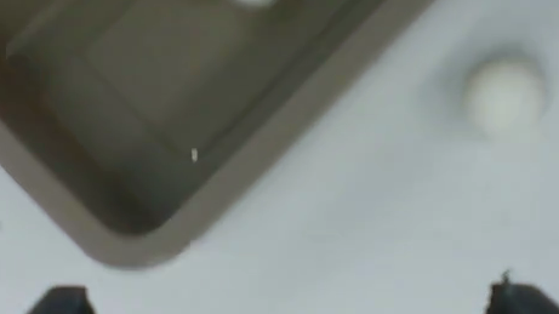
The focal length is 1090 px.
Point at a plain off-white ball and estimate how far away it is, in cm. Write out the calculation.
Position in the image: (503, 91)
Endpoints: (464, 105), (546, 86)
Apparent size = √((546 − 464)² + (105 − 86)²) = 84 px
Physical size ≈ 4.0 cm
Distance = focal length × physical size / apparent size = 1090 × 4.0 / 84 = 51.9 cm
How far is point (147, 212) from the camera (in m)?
0.564
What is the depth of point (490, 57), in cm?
56.7
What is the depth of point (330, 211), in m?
0.550
